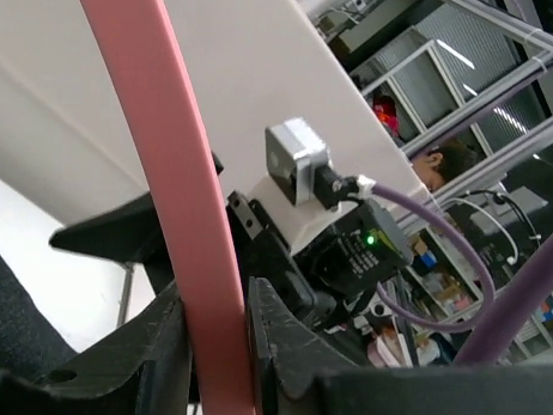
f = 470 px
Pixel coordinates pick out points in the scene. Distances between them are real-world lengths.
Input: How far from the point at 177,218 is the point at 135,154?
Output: 77.6 cm
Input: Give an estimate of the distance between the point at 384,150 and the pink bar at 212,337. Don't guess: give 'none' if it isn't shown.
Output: 91.0 cm
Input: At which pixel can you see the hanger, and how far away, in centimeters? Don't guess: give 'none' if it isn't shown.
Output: none
